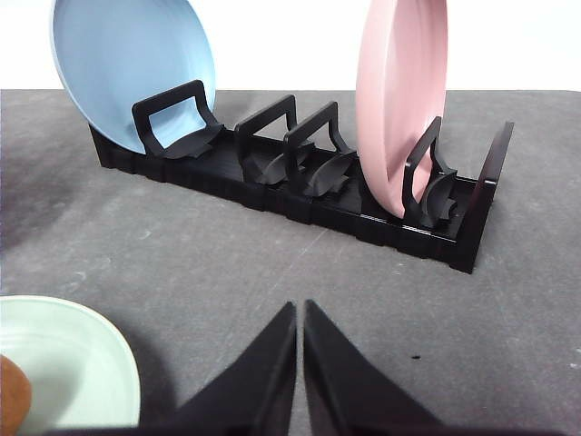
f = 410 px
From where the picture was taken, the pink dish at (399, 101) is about 0.367 metres away.
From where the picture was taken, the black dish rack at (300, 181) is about 0.367 metres away.
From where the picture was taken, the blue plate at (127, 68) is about 0.442 metres away.
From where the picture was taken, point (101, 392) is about 0.226 metres away.
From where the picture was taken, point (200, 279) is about 0.310 metres away.
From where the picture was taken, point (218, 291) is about 0.299 metres away.
